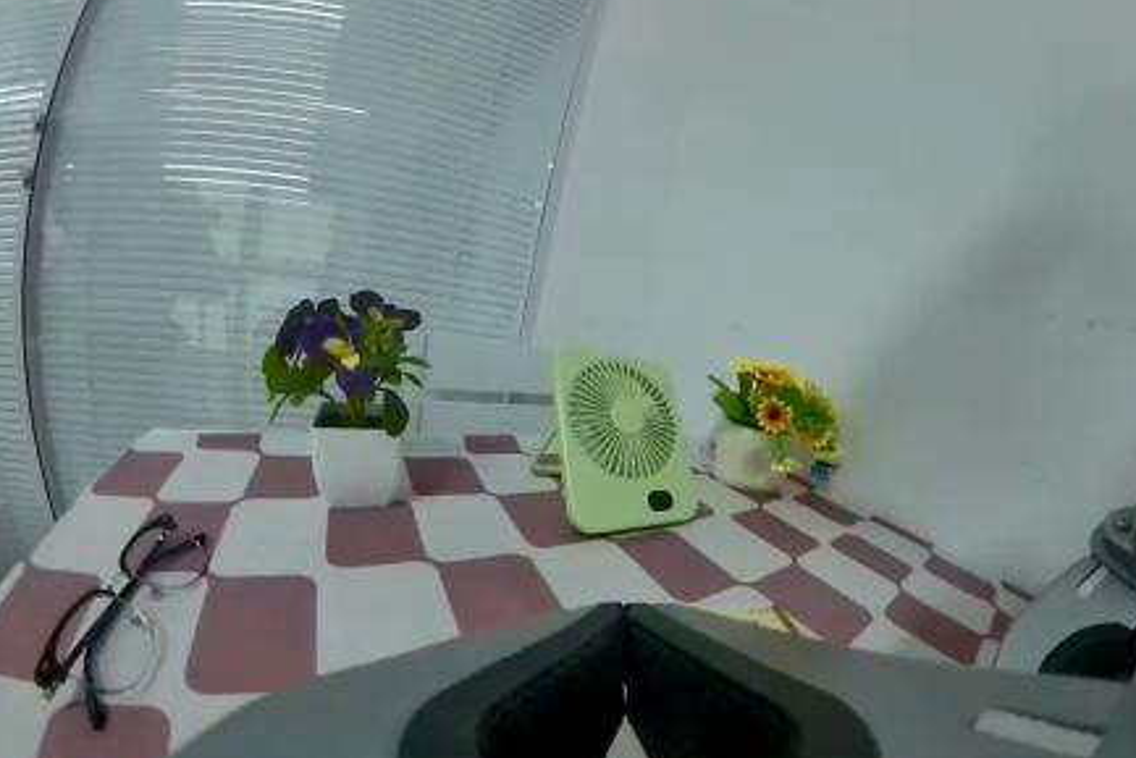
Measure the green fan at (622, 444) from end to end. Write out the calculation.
Physical span ≈ 16.1 cm
Endpoints: (610, 355), (634, 530)
Apparent span = √((634 - 610)² + (530 - 355)²) = 177 px
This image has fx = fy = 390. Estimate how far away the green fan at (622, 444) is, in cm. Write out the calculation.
Depth = focal length · physical span / apparent span = 390 · 16.1 / 177 = 35.5 cm
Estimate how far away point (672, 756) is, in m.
0.081
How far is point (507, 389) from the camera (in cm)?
83.2
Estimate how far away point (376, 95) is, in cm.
55.0
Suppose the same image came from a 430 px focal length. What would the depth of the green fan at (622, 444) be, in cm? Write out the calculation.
Depth = focal length · physical span / apparent span = 430 · 16.1 / 177 = 39.1 cm
